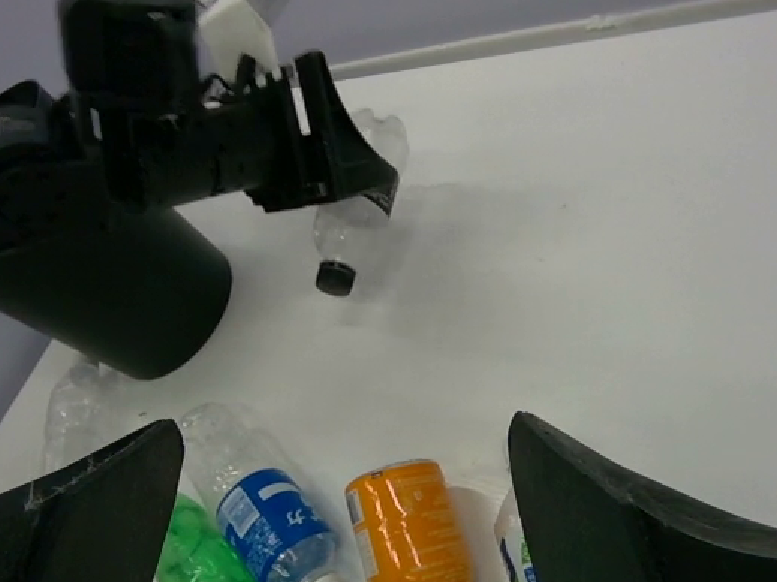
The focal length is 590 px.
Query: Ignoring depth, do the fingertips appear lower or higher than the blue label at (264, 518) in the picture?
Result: Higher
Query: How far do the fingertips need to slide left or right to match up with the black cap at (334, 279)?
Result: 1.8 cm to the left
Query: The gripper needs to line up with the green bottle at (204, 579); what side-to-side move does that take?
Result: 10.9 cm to the left
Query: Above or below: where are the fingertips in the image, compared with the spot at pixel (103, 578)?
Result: Above
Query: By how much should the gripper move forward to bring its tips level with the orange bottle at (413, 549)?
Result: Roughly 4.6 cm
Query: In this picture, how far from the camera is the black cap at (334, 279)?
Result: Roughly 47.4 cm
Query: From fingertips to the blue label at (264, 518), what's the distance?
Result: Roughly 26.9 cm
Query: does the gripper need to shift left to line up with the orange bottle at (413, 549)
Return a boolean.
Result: False
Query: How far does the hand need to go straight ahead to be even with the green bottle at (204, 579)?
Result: Roughly 6.5 cm
